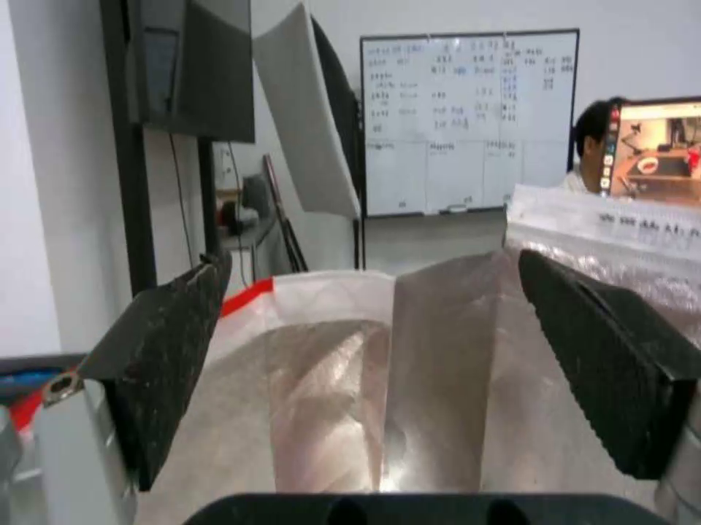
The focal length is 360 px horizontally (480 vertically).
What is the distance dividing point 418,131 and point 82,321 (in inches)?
94.57

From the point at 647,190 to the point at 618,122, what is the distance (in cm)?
17.2

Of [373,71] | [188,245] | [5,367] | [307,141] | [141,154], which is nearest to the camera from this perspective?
[5,367]

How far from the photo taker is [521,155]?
282.8 cm

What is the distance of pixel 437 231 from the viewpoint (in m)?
2.990

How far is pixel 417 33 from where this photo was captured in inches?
103.22

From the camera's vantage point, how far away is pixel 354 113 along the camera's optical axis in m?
1.825

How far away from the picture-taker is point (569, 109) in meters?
2.766

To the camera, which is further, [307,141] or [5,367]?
[307,141]

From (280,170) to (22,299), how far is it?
7.126ft

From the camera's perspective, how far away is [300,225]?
2839 mm

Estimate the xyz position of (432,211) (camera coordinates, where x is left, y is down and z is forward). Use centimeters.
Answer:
(-64.0, -29.0, 282.0)

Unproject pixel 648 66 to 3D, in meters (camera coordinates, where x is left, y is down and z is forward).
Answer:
(-2.305, -1.132, 2.729)

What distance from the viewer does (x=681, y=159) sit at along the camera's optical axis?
2.818ft

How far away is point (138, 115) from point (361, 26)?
2.261 metres

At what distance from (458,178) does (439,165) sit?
177mm

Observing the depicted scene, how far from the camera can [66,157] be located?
681mm

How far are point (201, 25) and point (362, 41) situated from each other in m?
1.841

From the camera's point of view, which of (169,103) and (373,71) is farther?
(373,71)

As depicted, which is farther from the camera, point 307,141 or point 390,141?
point 390,141

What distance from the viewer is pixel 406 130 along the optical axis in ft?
8.843

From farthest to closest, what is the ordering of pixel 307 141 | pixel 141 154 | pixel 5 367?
pixel 307 141 > pixel 141 154 > pixel 5 367

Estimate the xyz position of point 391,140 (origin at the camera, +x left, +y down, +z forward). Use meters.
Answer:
(-0.295, -0.688, 2.701)
